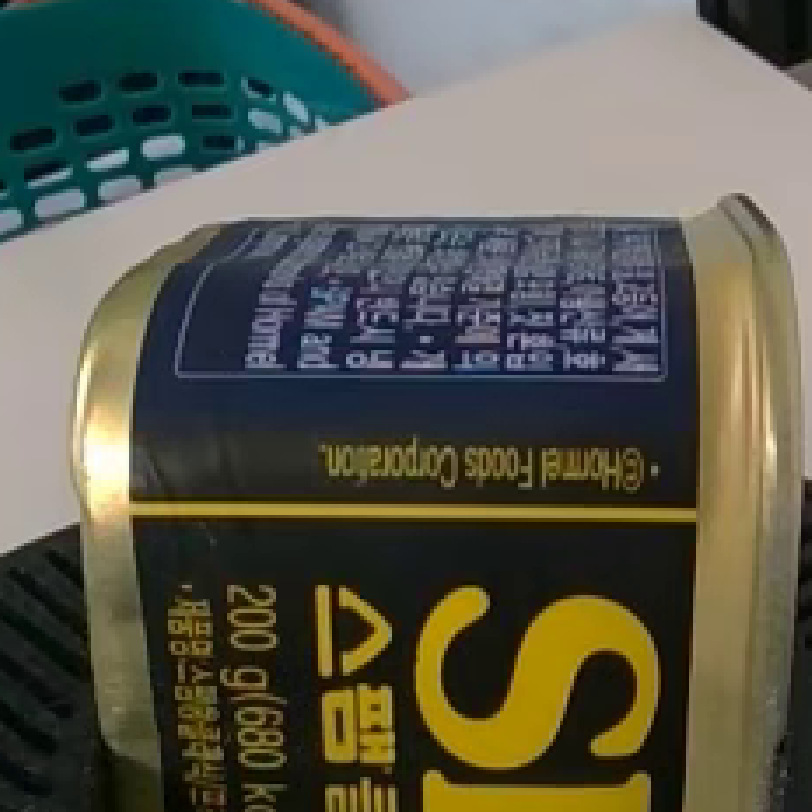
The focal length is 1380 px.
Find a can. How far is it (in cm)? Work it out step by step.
Position in the image: (439, 488)
Edge pixels: (118, 768), (772, 751)
Apparent span = √((772 - 118)² + (768 - 751)²) = 654 px
True span ≈ 4.3 cm
Depth = focal length × true span / apparent span = 1380 × 4.3 / 654 = 9.1 cm
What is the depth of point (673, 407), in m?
0.09
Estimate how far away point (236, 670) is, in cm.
8.8
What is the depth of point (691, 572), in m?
0.09
